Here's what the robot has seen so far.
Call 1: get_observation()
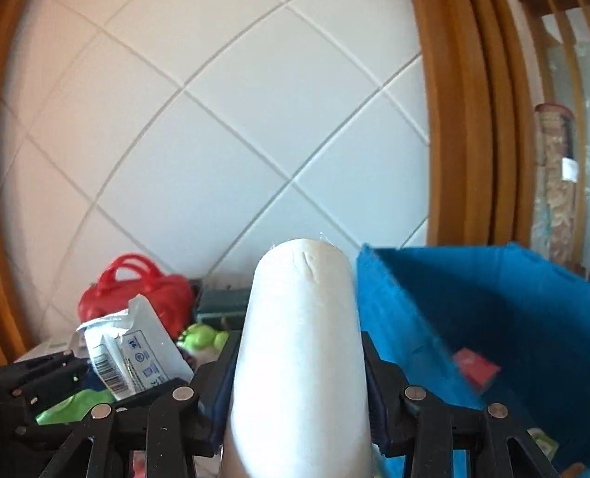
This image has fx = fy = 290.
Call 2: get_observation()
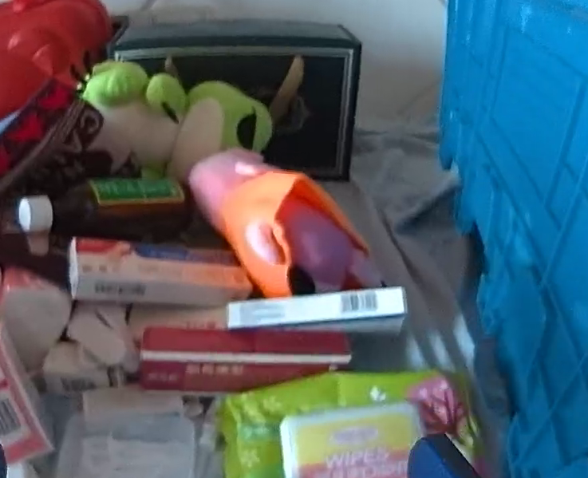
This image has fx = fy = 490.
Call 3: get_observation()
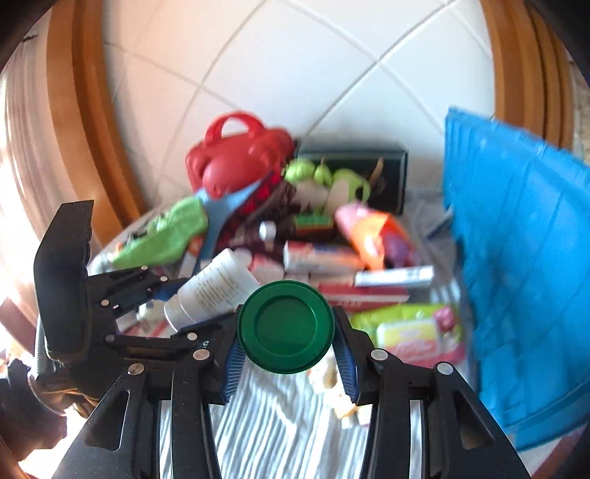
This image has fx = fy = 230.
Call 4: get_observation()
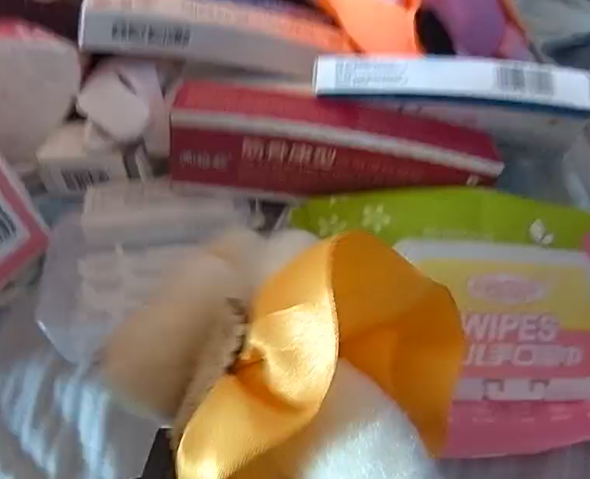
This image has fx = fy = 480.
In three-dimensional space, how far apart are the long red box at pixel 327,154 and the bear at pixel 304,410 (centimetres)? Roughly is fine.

around 14 cm

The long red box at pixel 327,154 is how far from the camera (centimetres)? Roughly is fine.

around 19 cm

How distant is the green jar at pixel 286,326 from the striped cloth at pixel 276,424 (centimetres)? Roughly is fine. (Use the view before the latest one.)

around 21 cm

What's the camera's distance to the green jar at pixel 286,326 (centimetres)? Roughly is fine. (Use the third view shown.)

around 10 cm

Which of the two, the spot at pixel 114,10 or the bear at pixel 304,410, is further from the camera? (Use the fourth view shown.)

the spot at pixel 114,10

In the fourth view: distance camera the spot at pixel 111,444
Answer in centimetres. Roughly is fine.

around 14 cm

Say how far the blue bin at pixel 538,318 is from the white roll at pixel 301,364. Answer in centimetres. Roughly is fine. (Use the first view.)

around 61 cm

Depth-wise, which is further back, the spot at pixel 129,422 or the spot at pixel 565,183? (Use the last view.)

the spot at pixel 565,183

